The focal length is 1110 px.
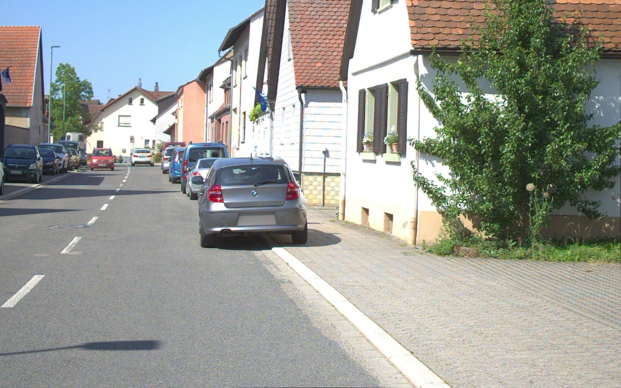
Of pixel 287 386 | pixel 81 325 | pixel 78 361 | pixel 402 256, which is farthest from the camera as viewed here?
pixel 402 256

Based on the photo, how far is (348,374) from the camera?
7409 millimetres

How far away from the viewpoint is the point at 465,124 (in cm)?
1678

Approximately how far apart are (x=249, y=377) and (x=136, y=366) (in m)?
0.86

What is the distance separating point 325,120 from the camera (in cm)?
3072

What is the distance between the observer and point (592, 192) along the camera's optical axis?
17338mm

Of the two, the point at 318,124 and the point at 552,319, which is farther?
the point at 318,124

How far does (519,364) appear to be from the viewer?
25.6ft

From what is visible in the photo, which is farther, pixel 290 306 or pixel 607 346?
pixel 290 306

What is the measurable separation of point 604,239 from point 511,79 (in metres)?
3.09

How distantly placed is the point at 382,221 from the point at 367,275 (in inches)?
315

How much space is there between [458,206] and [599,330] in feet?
25.6

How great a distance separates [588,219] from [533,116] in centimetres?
226

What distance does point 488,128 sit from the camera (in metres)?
16.1

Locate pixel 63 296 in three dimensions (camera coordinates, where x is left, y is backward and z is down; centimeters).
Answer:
(247, -1117, 107)

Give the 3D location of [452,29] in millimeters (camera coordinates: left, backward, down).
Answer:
(-2277, -17528, -2521)

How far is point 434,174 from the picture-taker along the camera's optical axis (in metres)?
17.6

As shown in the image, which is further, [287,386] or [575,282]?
[575,282]

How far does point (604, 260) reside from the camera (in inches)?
607

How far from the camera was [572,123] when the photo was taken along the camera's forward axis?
52.5 ft

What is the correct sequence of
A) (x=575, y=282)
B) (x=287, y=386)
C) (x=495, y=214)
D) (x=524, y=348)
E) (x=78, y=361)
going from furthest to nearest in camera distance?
(x=495, y=214), (x=575, y=282), (x=524, y=348), (x=78, y=361), (x=287, y=386)

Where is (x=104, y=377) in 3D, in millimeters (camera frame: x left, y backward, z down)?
(1355, -7360, 1235)

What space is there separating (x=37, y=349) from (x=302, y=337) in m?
2.06
